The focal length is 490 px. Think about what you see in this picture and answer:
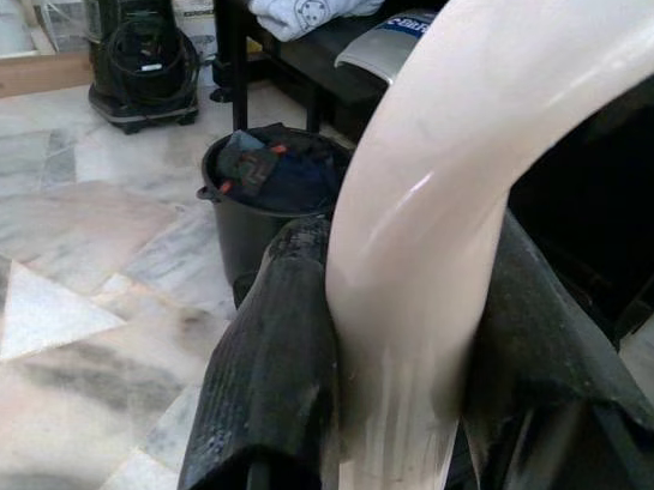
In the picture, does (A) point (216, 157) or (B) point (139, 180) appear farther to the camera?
(B) point (139, 180)

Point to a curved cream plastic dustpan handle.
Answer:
[465,183]

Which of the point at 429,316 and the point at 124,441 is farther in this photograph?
the point at 124,441

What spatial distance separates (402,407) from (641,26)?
7.0cm

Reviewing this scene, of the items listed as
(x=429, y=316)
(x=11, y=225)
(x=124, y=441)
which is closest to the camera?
(x=429, y=316)

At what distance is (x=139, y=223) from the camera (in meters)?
1.128

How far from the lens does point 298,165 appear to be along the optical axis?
0.882 meters

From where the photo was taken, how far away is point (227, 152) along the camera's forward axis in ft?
2.933

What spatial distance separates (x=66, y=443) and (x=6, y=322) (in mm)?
288

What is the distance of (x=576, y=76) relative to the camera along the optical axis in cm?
8.3

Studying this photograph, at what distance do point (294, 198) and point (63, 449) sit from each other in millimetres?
537

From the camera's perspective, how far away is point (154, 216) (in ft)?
3.777

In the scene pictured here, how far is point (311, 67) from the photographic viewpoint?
902mm

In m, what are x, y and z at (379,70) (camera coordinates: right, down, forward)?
(0.083, -0.277, 0.764)

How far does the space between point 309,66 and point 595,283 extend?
0.648 meters

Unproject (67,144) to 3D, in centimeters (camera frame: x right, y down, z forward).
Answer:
(-72.0, -28.1, 133.4)

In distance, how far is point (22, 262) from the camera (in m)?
0.999

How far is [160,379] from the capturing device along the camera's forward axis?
33.36 inches
